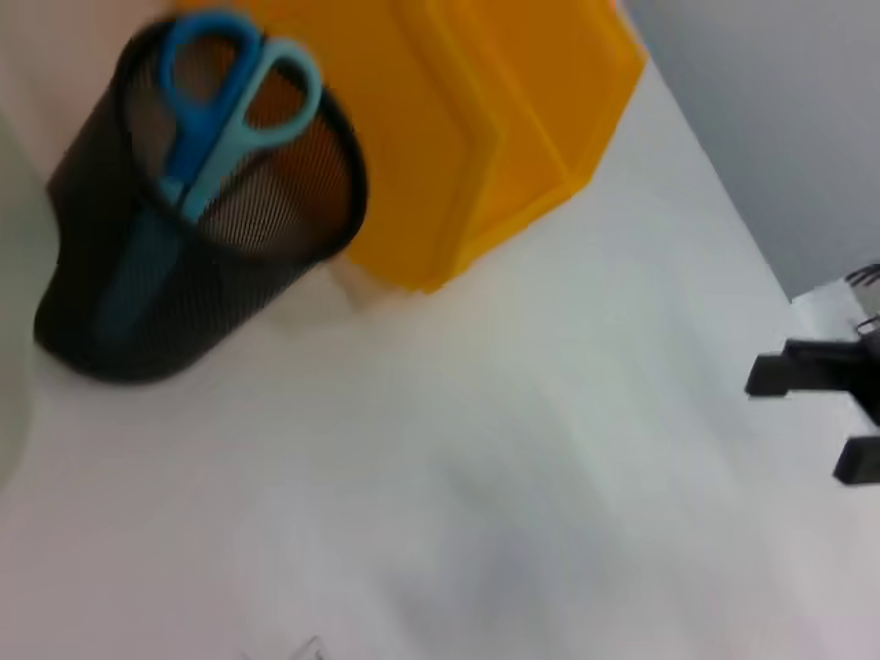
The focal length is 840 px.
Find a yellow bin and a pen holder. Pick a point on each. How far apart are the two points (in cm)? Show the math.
Yellow bin: pixel (484, 106), depth ≈ 30.5 cm
Pen holder: pixel (151, 288), depth ≈ 25.4 cm
Difference across the image ≈ 12.4 cm
Depth difference = 30.5 - 25.4 = 5.1 cm
Total distance = sqrt(difference across the image^2 + depth difference^2) = sqrt(12.4^2 + 5.1^2) = 13.4 cm
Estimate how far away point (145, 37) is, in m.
0.24
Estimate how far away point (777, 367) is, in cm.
34.0
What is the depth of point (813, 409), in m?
0.65
